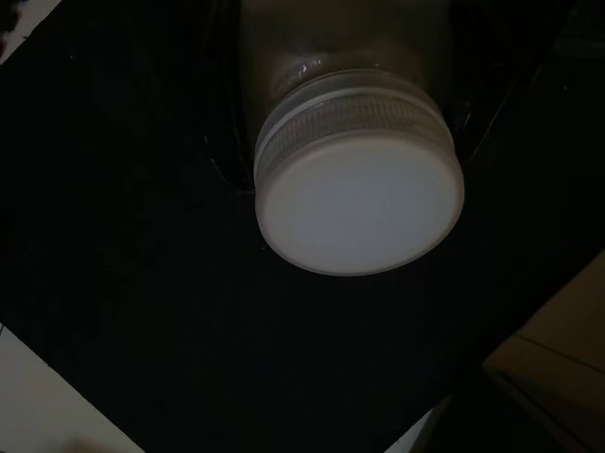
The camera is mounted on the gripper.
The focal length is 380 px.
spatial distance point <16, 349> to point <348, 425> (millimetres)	617
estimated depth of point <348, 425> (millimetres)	686
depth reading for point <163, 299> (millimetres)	659
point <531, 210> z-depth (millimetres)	696
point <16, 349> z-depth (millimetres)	672
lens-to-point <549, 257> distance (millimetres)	698
